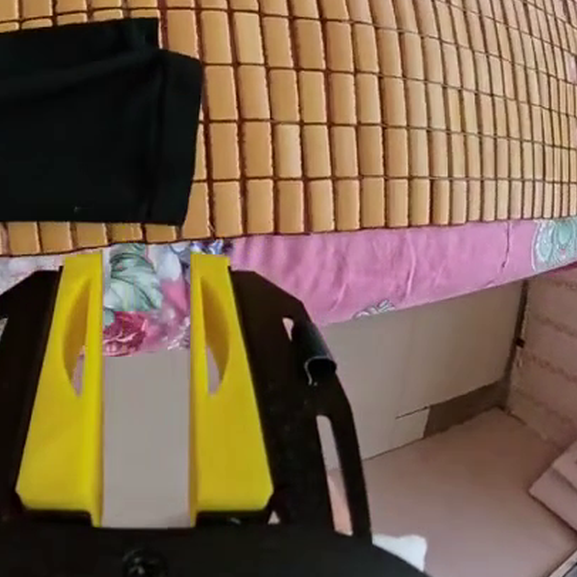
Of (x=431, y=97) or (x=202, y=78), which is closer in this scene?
(x=202, y=78)

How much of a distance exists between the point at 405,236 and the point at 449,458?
1.17 metres

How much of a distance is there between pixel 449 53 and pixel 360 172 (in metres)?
0.14

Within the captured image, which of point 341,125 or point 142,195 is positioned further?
point 341,125

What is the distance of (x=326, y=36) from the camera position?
0.26 metres

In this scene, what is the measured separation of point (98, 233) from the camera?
0.760 ft

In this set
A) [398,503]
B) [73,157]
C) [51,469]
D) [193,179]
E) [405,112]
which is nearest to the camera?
[51,469]

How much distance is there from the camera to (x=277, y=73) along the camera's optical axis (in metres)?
0.25

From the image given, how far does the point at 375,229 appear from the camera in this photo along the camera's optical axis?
31.5 cm

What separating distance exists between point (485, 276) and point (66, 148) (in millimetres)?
398

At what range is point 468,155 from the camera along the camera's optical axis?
1.113ft

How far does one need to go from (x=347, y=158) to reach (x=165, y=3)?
165 millimetres

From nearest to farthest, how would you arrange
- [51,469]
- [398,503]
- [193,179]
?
[51,469] < [193,179] < [398,503]

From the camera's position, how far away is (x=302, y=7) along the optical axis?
0.804 ft

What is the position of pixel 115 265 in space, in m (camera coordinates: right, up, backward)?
(-0.112, 0.015, -0.245)

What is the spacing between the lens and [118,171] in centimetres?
22.1

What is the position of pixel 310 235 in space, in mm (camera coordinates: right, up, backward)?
(17, 38, -293)

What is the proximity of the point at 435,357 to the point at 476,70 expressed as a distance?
0.98 meters

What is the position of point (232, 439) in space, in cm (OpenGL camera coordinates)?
(-0.9, -2.7, -7.0)

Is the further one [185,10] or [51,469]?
[185,10]

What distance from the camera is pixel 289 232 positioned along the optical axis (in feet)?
0.93

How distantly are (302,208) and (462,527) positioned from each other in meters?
1.17

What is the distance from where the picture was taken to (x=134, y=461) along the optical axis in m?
0.89
